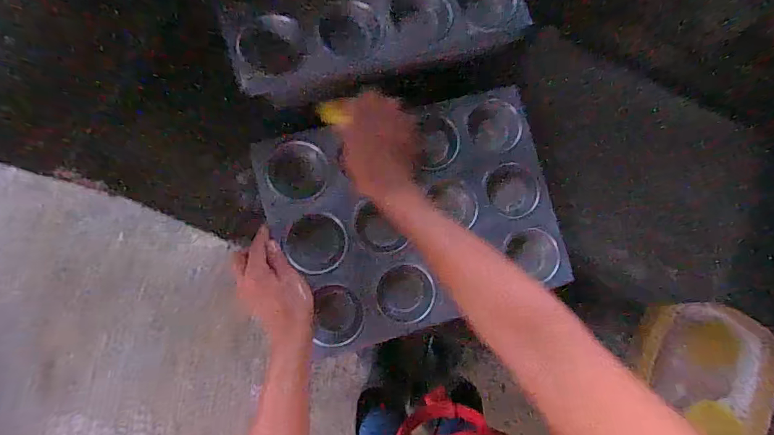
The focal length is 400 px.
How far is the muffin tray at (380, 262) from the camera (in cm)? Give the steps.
Edges: (270, 234), (537, 153)
Real size: about 33.5 cm
Apparent size = sqrt((537 - 270)^2 + (234 - 153)^2) = 279 px
Depth = focal length * real size / apparent size = 400 * 33.5 / 279 = 48.0 cm
